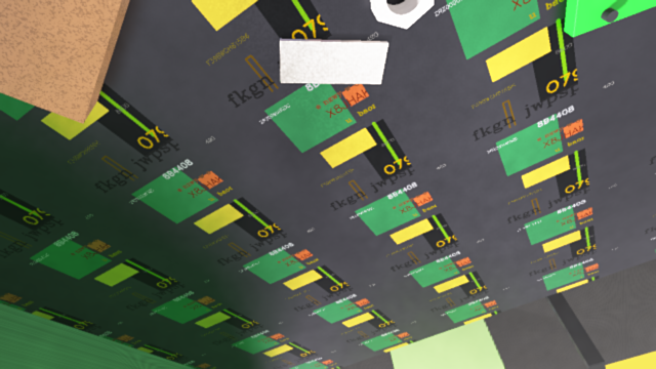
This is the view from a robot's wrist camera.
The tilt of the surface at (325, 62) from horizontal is 0°.
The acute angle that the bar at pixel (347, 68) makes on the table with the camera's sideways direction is 4°.
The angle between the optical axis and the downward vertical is 44°.
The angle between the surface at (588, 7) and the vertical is 90°.
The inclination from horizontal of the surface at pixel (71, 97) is 0°.
